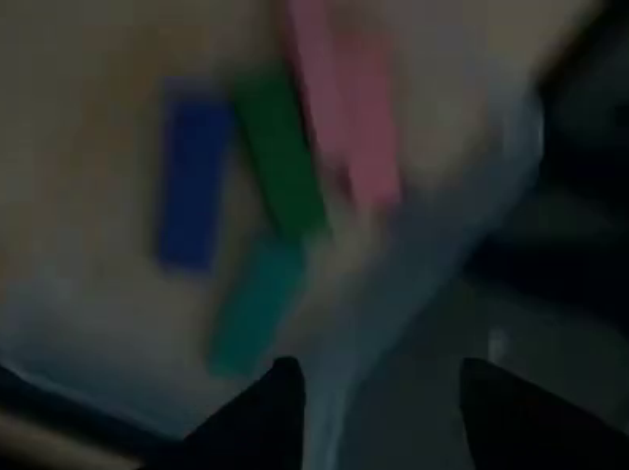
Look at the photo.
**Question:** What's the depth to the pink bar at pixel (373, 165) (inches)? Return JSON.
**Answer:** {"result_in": 8.9}

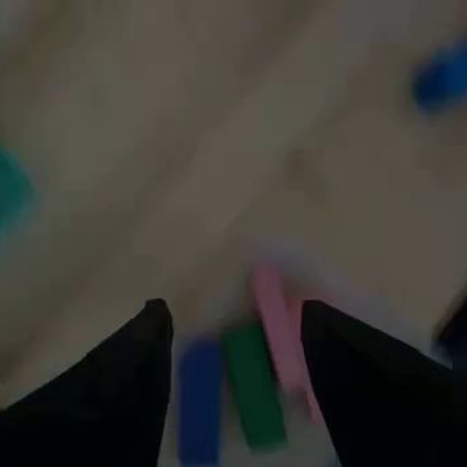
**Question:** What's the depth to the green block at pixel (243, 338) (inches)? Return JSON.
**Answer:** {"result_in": 10.3}

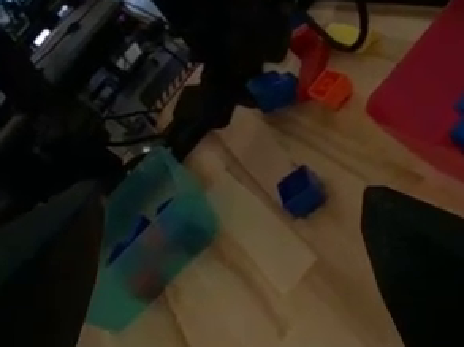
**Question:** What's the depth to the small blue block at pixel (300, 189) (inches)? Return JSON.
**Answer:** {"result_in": 17.2}

